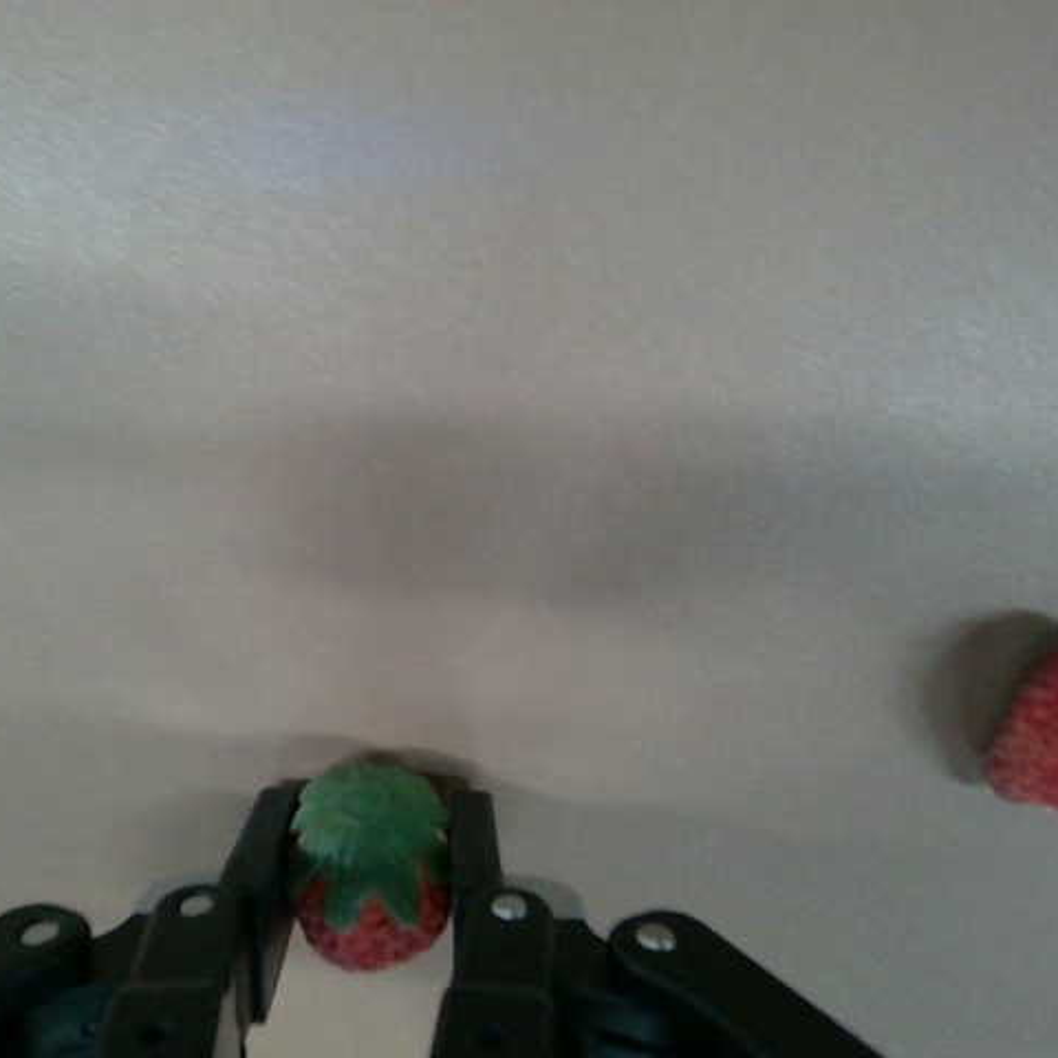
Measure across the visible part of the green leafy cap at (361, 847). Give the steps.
True span ≈ 2.4 cm
Edge pixels: (296, 847), (446, 847)
Span in pixels = 446 − 296 = 150 px
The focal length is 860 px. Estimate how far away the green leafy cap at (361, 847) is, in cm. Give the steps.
Distance = focal length × true span / span in pixels = 860 × 2.4 / 150 = 13.8 cm
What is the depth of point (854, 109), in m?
0.13
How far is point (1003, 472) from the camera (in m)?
0.14
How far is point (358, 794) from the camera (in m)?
0.14
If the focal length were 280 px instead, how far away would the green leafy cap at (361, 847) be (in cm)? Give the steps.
Distance = focal length × true span / span in pixels = 280 × 2.4 / 150 = 4.5 cm
